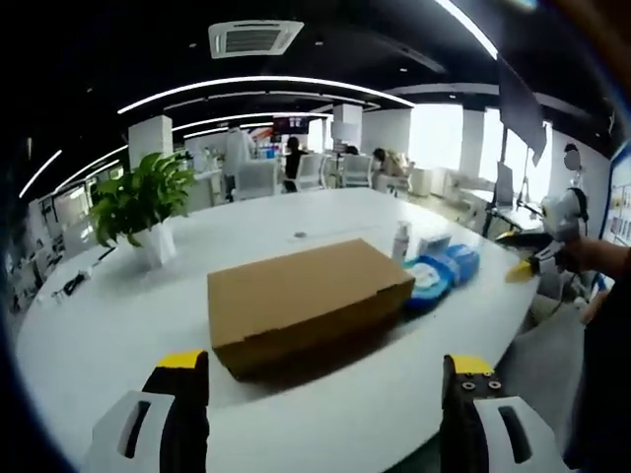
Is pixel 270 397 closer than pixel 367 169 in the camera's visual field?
Yes

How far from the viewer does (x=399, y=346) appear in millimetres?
299

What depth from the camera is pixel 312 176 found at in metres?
2.656

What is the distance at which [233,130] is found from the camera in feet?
7.052

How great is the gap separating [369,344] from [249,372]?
187 millimetres

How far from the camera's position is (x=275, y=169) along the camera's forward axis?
1.993 m

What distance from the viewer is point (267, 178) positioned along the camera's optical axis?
79.81 inches

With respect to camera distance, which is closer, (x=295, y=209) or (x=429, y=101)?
(x=295, y=209)

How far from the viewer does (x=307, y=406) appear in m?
0.217

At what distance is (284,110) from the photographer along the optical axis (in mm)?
5412

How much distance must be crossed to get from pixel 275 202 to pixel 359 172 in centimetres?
254.5

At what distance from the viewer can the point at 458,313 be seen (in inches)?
13.87

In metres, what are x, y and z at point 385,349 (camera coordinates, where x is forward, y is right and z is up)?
(0.296, 0.092, -0.143)

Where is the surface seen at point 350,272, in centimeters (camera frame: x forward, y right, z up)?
(31.8, 3.7, -2.2)

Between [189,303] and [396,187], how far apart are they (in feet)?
11.425

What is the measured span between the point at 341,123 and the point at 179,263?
12.102 feet

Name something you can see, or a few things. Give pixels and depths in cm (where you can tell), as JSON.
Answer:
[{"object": "shoe box", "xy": [300, 300], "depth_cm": 26.4}, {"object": "blue wipes pack", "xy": [431, 279], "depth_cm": 39.8}, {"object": "potted plant", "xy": [138, 212]}, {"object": "white table", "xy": [99, 356]}, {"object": "spray bottle", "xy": [401, 241], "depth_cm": 44.1}]

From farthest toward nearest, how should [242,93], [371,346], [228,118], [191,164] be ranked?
[228,118]
[191,164]
[242,93]
[371,346]
